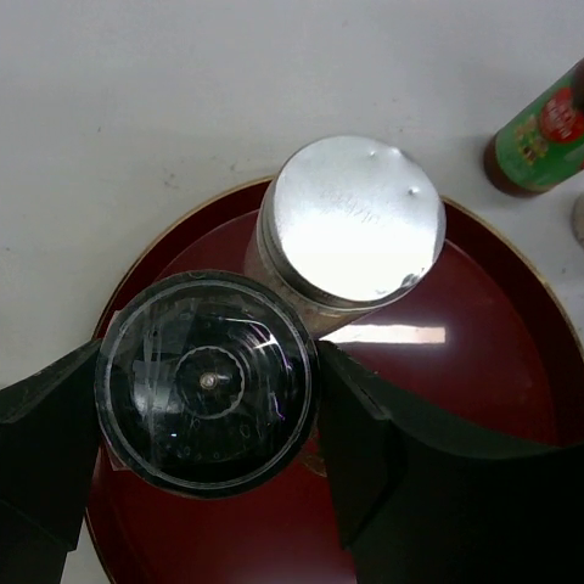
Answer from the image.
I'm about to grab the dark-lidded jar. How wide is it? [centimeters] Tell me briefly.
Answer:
6.0 centimetres or so.
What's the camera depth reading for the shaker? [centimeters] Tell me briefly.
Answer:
15.0 centimetres, roughly.
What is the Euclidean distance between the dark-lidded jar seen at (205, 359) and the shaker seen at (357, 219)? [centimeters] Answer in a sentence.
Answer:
They're about 6.6 centimetres apart.
